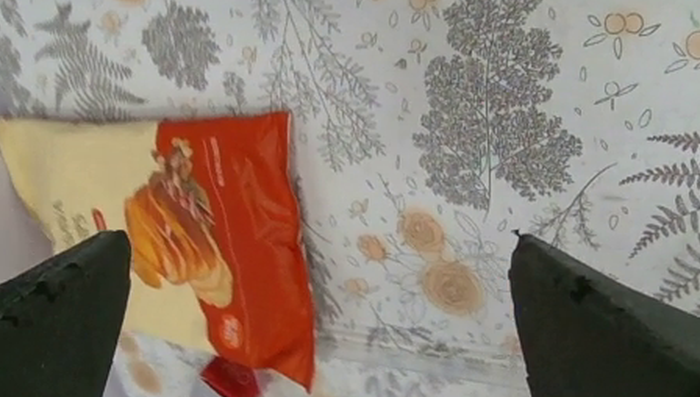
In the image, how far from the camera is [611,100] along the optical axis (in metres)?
0.33

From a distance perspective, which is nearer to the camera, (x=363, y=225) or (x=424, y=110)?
(x=424, y=110)

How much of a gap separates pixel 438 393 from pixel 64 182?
31.5 centimetres

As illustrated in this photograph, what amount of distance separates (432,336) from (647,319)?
36.0 centimetres

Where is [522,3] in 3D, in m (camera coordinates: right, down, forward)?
(0.083, -0.094, 0.322)

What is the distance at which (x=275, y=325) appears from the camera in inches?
18.61

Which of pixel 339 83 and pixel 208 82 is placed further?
pixel 208 82

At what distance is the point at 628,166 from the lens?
0.34 m

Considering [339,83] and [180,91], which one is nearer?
[339,83]

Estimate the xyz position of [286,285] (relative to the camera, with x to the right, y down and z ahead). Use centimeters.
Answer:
(-4.3, 5.8, 45.7)

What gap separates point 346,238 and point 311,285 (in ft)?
0.18

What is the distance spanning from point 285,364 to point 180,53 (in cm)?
22.5

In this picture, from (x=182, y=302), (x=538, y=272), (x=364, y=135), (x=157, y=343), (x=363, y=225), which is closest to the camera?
(x=538, y=272)

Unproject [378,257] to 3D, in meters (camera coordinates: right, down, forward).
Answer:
(0.018, 0.037, 0.438)

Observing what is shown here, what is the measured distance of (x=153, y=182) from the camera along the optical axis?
47.3 centimetres

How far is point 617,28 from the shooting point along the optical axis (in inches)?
12.13

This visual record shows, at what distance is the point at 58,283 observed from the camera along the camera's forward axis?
0.362 feet

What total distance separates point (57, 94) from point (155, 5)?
0.455 feet

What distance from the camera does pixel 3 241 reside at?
557 millimetres

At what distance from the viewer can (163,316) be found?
531 millimetres

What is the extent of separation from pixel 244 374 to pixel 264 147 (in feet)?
0.68

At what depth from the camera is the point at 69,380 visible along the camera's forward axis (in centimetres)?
11.6

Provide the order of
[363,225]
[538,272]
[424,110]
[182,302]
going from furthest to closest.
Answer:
1. [182,302]
2. [363,225]
3. [424,110]
4. [538,272]
